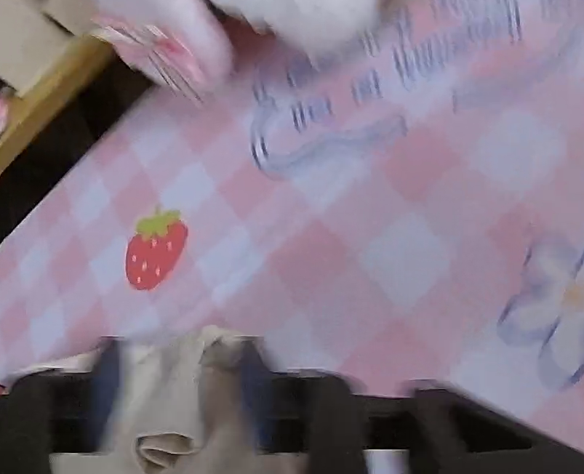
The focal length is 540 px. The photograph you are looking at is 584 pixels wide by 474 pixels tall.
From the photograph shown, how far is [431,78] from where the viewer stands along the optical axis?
8.10 inches

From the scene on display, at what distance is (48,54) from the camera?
311 millimetres

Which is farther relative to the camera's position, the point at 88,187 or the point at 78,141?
the point at 78,141

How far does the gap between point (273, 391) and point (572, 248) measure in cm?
10.9

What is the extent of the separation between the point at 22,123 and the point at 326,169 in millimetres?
214

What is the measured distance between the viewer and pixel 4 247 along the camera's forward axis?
1.069 ft

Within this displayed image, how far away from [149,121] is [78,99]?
9.7 cm

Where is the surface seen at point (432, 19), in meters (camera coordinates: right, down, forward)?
(0.065, -0.093, 0.219)

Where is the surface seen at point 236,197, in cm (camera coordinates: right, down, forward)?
(-2.4, -1.7, 23.4)

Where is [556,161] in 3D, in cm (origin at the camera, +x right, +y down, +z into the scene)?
(8.9, -2.3, 16.4)

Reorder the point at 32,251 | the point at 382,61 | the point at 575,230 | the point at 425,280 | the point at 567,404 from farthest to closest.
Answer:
the point at 32,251 > the point at 382,61 > the point at 425,280 > the point at 575,230 > the point at 567,404

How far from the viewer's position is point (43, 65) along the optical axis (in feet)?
1.033

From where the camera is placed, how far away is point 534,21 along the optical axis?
0.624 ft

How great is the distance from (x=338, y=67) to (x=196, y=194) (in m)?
0.088

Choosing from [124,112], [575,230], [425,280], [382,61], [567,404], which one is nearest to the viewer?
[567,404]

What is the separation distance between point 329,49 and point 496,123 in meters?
0.088

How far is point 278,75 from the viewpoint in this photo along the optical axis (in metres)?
0.255

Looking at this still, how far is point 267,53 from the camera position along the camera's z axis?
267 millimetres

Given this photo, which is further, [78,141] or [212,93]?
[78,141]

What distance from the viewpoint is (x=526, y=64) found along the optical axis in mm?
184

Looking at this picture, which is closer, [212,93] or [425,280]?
[425,280]

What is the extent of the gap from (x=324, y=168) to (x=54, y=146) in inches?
9.28

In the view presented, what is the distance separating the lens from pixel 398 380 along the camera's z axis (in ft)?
0.529
